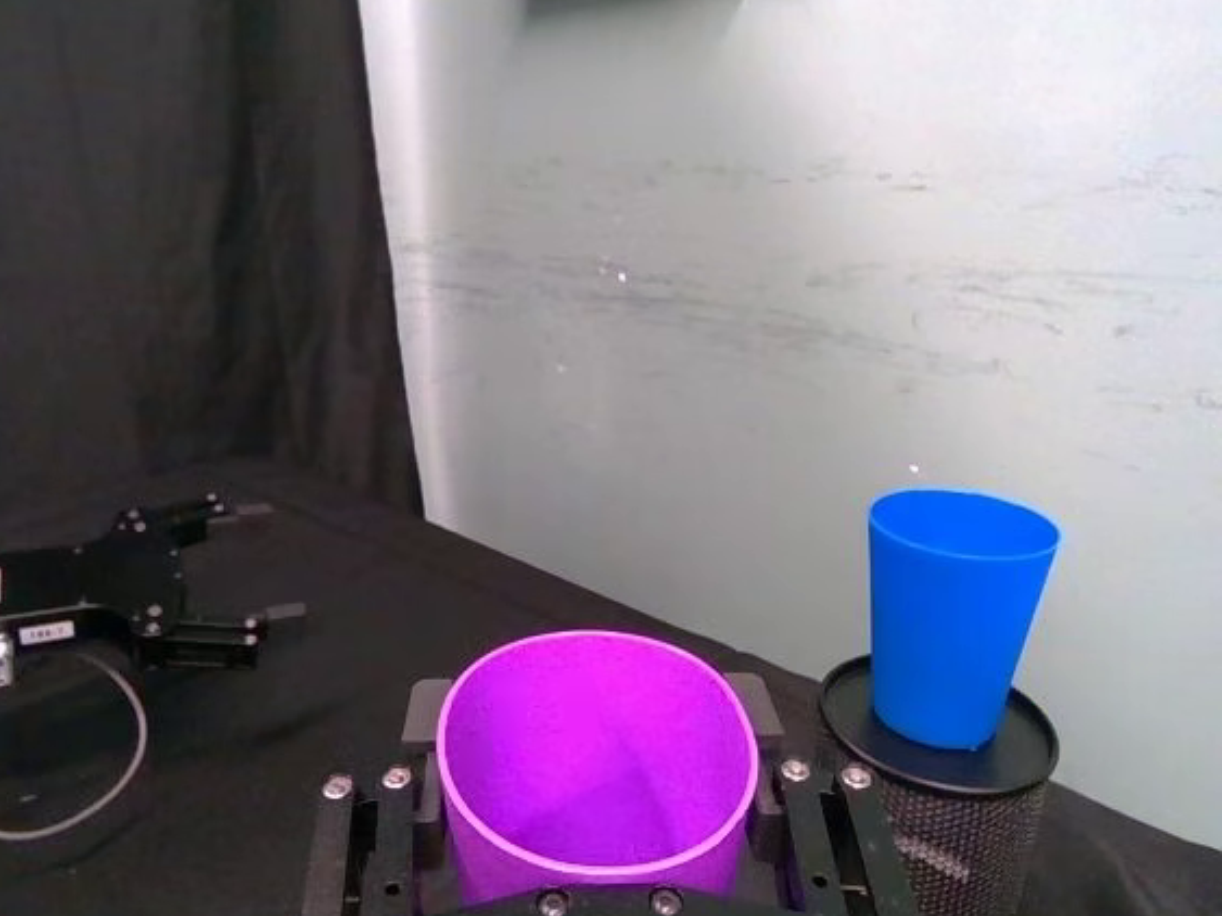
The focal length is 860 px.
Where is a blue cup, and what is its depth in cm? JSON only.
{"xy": [958, 558], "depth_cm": 27.9}
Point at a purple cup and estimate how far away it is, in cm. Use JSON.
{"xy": [597, 754], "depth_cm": 16.6}
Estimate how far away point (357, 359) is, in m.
1.059
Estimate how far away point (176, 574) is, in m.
0.408
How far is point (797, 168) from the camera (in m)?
0.742
